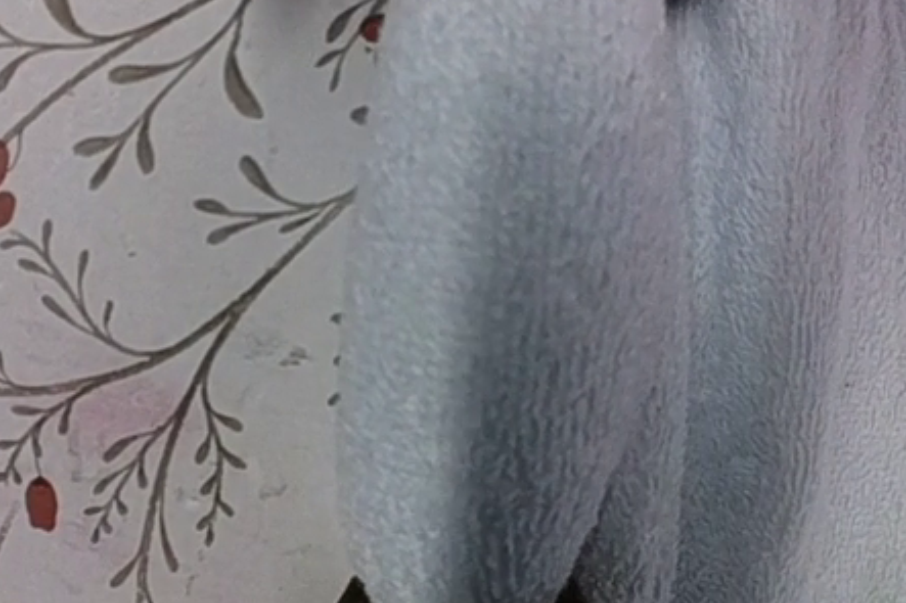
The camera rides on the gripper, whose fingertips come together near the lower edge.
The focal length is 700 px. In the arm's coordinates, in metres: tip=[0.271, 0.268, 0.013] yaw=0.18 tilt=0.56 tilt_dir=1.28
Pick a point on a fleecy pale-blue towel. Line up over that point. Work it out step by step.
Fleecy pale-blue towel: at (722, 323)
Where the gripper would land: (444, 576)
Gap right in the picture: about 0.046 m
Gap up in the picture: about 0.038 m
Picture right, in the arm's axes = (cos(yaw), sin(yaw)) = (cos(0.18), sin(0.18)) = (0.984, 0.179)
Picture up, in the arm's axes = (-sin(yaw), cos(yaw)) = (-0.179, 0.984)
Move = gap right * picture right + gap up * picture up = 0.046 * (0.984, 0.179) + 0.038 * (-0.179, 0.984) = (0.038, 0.046) m
Target = tip + move = (0.271, 0.268) + (0.038, 0.046) = (0.309, 0.314) m
Length of the move = sqrt(0.038^2 + 0.046^2) = 0.060 m
Lined up already (within 0.02 m)? 0.060 >= 0.02, so no
